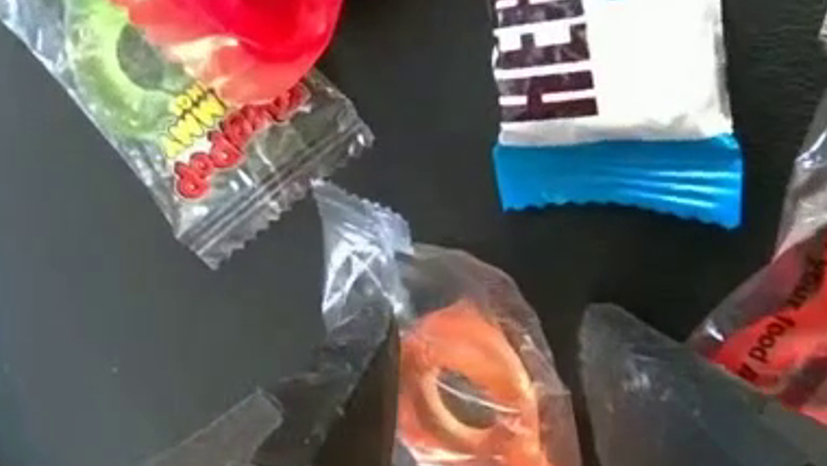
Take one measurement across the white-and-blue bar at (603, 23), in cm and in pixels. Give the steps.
Real size ≈ 2.8 cm
Endpoints: (493, 33), (721, 13)
Size in the image = √((721 - 493)² + (33 - 13)²) = 229 px
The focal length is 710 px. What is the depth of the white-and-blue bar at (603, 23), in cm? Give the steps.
Depth = focal length × real size / size in the image = 710 × 2.8 / 229 = 8.7 cm
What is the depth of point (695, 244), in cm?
9.7
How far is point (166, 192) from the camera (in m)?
0.120
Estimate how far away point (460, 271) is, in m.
0.108
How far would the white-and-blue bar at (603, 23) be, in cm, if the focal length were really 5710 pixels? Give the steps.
Depth = focal length × real size / size in the image = 5710 × 2.8 / 229 = 69.8 cm
